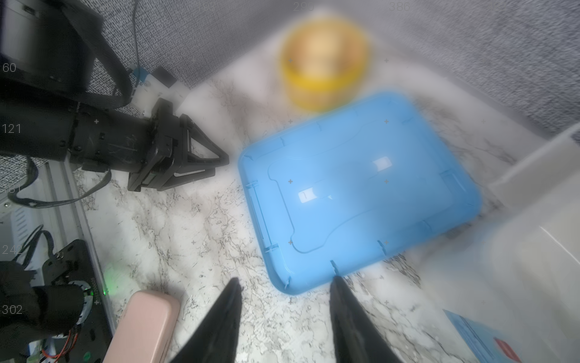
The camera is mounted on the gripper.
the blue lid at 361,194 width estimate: 13.6 inches
